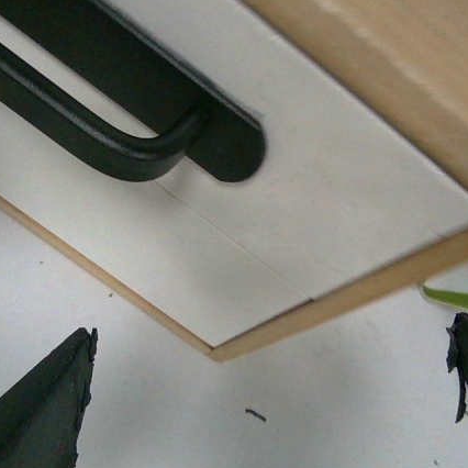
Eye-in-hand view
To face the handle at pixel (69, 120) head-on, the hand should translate 4.6 centimeters to the left and 3.9 centimeters up.
